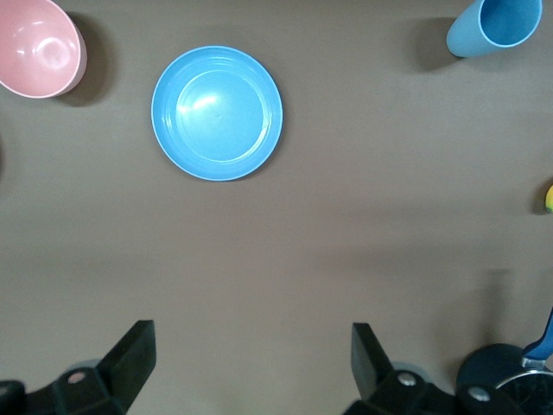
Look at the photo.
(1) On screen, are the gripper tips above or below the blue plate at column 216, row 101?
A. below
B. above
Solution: A. below
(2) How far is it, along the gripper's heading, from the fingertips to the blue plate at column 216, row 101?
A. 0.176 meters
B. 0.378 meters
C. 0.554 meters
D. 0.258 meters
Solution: B. 0.378 meters
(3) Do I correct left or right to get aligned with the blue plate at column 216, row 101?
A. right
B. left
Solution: B. left
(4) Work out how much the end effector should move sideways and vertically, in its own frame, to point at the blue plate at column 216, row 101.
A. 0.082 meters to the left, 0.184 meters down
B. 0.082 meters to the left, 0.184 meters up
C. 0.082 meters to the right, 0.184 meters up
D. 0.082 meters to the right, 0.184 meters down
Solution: B. 0.082 meters to the left, 0.184 meters up
